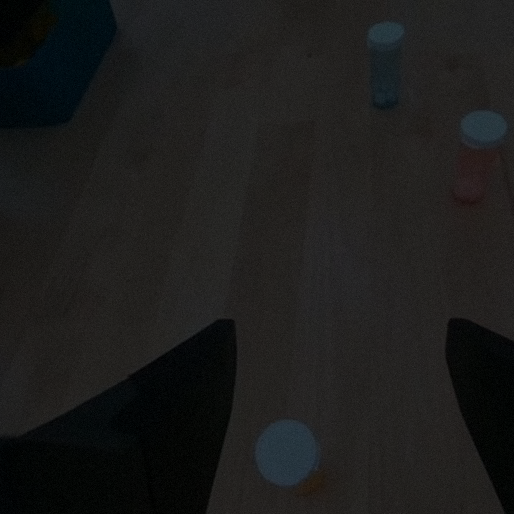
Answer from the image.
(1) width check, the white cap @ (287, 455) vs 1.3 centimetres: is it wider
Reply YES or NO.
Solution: YES
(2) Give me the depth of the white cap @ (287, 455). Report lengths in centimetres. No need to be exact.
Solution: about 19 centimetres
